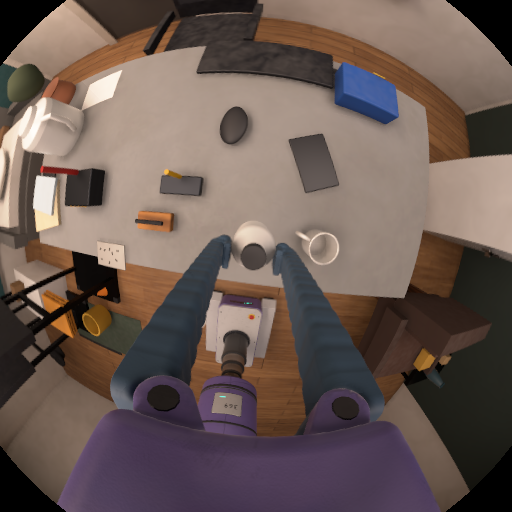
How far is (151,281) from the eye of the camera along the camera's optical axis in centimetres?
144.3

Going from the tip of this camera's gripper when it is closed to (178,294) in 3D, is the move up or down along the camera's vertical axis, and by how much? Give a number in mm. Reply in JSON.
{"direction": "down", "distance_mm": 25}

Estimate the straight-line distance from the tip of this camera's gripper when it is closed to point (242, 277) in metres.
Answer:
0.33

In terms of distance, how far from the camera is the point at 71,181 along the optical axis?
17.75 inches

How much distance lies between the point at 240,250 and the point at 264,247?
0.03m

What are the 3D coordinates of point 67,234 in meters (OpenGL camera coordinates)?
(-0.876, 0.100, -0.580)

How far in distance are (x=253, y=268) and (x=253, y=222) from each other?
0.13 meters

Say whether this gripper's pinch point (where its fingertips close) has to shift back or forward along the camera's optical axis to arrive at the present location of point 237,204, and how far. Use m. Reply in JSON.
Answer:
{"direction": "forward", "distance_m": 0.262}

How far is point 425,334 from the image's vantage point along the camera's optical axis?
0.62 m

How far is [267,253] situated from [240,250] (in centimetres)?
3.9

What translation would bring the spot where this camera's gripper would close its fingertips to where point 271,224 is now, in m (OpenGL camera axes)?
(0.053, 0.094, -0.276)

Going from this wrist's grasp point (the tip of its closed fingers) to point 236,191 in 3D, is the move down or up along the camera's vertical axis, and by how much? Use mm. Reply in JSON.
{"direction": "up", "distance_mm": 192}

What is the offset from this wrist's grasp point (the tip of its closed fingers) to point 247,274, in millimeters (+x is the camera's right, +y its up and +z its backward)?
(-22, -62, -316)

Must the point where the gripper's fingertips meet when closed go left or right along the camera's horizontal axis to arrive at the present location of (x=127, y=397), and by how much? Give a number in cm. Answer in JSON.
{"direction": "left", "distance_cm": 3.4}

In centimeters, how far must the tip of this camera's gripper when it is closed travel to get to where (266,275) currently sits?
32.6

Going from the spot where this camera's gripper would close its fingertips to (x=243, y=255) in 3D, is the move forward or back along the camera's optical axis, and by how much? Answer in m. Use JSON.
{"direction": "back", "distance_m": 0.069}

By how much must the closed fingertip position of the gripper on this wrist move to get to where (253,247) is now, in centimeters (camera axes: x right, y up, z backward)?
(0.3, 0.8, 7.2)

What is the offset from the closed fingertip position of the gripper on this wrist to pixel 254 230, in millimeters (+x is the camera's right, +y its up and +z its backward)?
(4, 34, 26)

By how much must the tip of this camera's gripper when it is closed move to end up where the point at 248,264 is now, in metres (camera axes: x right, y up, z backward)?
(-0.003, -0.013, 0.066)

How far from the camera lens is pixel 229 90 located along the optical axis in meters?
0.47
